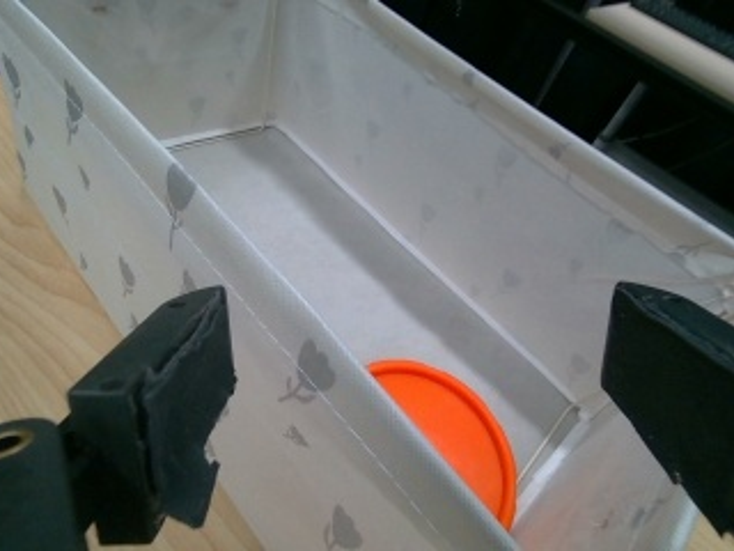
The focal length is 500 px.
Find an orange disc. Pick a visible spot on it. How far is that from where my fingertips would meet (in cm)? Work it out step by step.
Where the fingertips would meet: pixel (416, 313), depth ≈ 11.2 cm
Orange disc: pixel (443, 428), depth ≈ 35.7 cm
Ahead = object depth − fingertip depth = 35.7 − 11.2 = 24.5 cm
Right of the fingertips ≈ 3.9 cm
Down from the fingertips ≈ 10.0 cm
Total distance = √(ahead² + right² + down²) = √(24.5² + 3.9² + 10.0²) = 26.7 cm
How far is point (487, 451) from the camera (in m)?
0.352
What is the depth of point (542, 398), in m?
0.431
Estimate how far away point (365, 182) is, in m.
0.521
